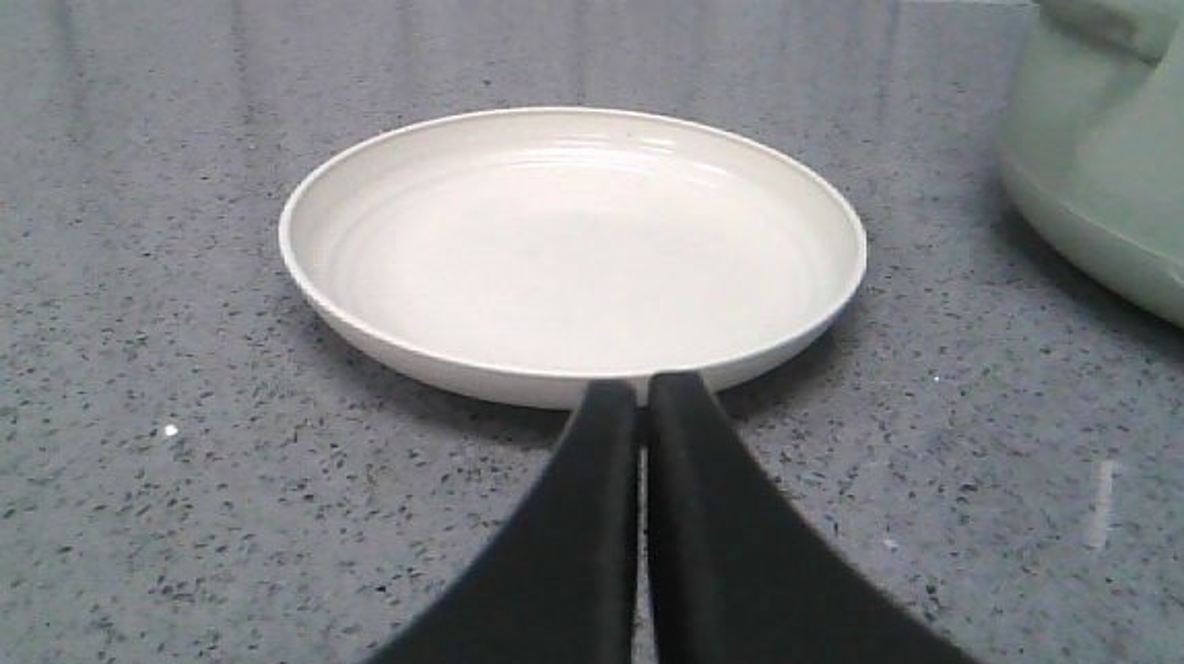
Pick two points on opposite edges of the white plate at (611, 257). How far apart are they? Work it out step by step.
Actual span ≈ 18.4 cm
Endpoints: (283, 257), (865, 257)
Apparent span = 865 - 283 = 582 px
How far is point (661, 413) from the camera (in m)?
0.104
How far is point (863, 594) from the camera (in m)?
0.073
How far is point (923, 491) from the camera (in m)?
0.275
